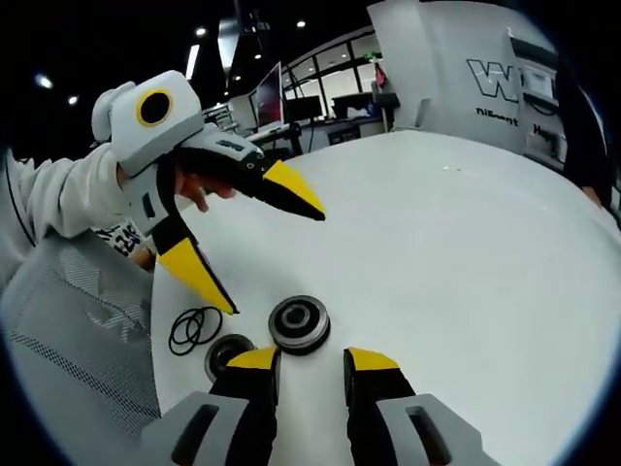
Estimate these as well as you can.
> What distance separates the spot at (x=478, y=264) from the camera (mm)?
150
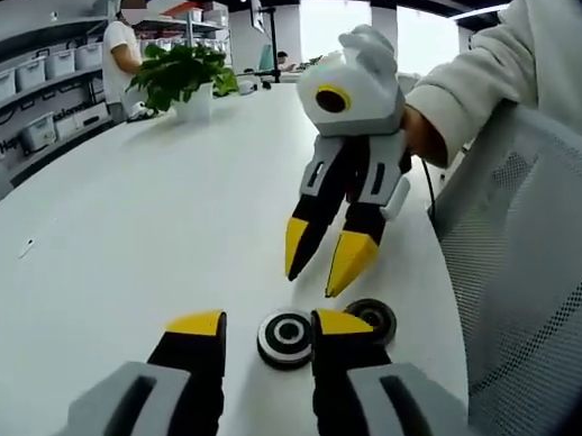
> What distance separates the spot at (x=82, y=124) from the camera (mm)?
1459
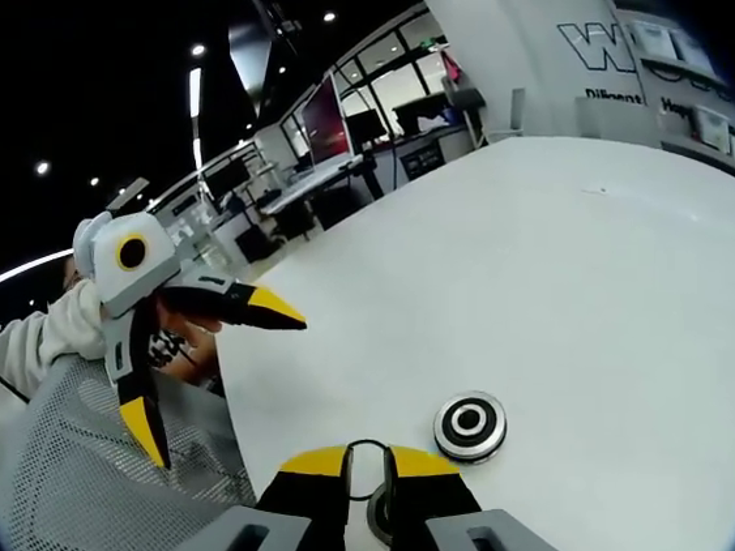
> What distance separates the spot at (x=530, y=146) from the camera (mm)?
696
